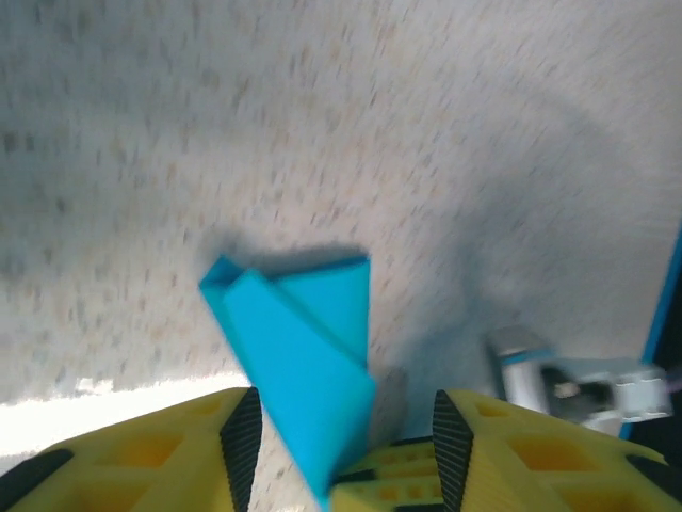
Work out how far the spot at (220, 352) is from the camera's viewpoint. Use a full sentence. Answer: From the viewpoint of this photo, the spot at (220, 352) is 15.6 centimetres away.
Distance of the spot at (413, 271) from the lens? Use a full sentence. Answer: From the viewpoint of this photo, the spot at (413, 271) is 21.5 centimetres away.
Please tell me whether the spot at (310, 396) or the spot at (638, 45) is farther from the camera. Use a full sentence. Answer: Comparing the spot at (638, 45) and the spot at (310, 396), the more distant object is the spot at (638, 45).
Do you think the spot at (506, 418) or the spot at (336, 427) is closer to the camera? Use a full sentence. Answer: In the depth comparison of the spot at (506, 418) and the spot at (336, 427), the closer one is the spot at (506, 418).
Estimate depth: the spot at (374, 478). Use a full sentence. Answer: The distance between the lens and the spot at (374, 478) is 19.5 centimetres.
